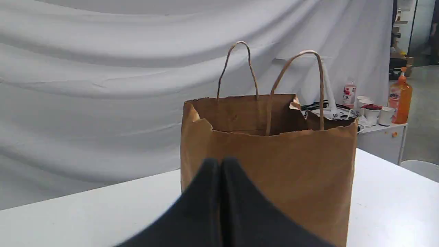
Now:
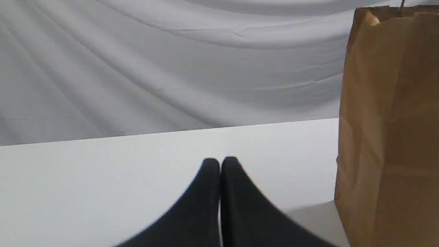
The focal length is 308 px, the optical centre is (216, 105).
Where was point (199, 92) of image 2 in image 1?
[58, 145]
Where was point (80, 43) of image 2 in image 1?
out of view
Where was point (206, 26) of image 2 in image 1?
[62, 78]
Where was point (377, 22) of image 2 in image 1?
[197, 117]
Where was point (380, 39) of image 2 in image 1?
[197, 137]
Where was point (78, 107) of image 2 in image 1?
out of view
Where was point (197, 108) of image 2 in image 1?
[55, 163]
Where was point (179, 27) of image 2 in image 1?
[30, 79]
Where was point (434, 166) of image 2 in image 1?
hidden
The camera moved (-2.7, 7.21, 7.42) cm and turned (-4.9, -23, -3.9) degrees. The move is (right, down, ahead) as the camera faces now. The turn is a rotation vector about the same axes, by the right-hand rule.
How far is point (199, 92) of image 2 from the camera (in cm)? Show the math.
Match in image 1: (58, 145)
Lens distortion: small
Corrected for the turn = (58, 145) rotated by (4.9, 23, 3.9) degrees = (193, 110)
Shift in y = 110 - 92 = 18 px
Pixels from centre = 110 - 105 = 5 px
Depth = (focal length * move down - pixels from centre * move ahead) / shift = (308 * 7.21 - 5 * 7.42) / 18 = (2220.68 - 37.1) / 18 = 2183.58 / 18 = 121.3 cm
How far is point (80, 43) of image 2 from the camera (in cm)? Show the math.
Match in image 1: out of view, so can't triangulate
Estimated depth ≈ 111.0 cm
